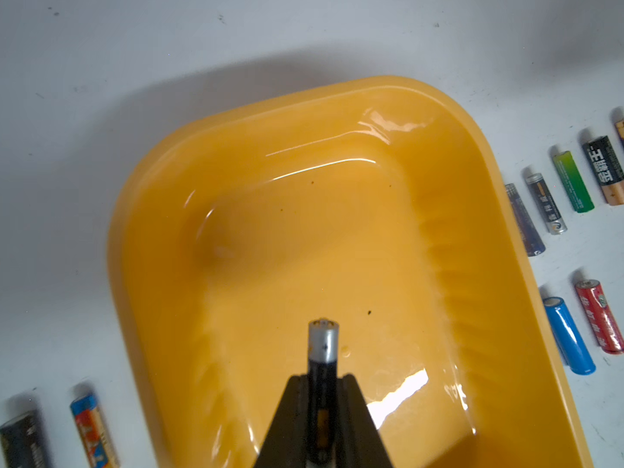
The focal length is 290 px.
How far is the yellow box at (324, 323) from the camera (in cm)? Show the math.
Real size ≈ 16.8 cm
Edge pixels: (134, 377), (530, 265)
Apparent size = √((530 - 134)² + (377 - 265)²) = 412 px
Depth = focal length × real size / apparent size = 290 × 16.8 / 412 = 11.8 cm
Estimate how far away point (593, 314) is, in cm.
20.3
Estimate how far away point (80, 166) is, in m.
0.164
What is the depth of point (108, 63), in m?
0.171
